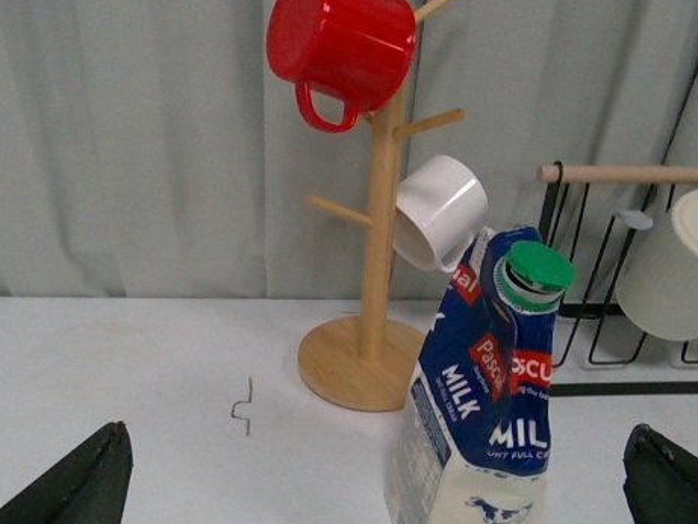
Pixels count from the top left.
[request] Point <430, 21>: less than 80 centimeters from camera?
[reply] Yes
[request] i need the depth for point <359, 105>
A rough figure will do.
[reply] 40 centimeters
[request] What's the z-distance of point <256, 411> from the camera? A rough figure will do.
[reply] 48 centimeters
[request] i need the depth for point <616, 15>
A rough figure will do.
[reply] 51 centimeters
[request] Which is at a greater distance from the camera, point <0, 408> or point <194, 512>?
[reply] Point <0, 408>
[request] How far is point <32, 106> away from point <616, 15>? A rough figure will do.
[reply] 48 centimeters
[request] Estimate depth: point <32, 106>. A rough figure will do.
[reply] 49 centimeters
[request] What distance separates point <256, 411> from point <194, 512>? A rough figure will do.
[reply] 11 centimeters
